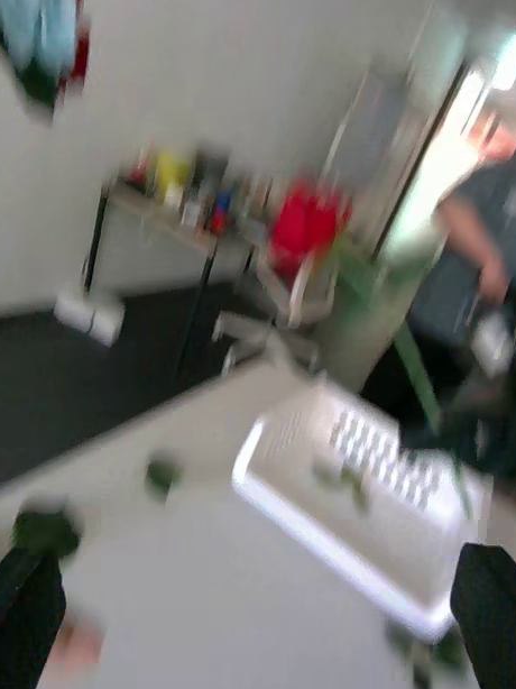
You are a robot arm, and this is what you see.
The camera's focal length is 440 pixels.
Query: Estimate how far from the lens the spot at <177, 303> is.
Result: 3.065 m
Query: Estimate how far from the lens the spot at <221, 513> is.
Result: 0.676 m
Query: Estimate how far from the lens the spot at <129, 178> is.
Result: 2.260 m
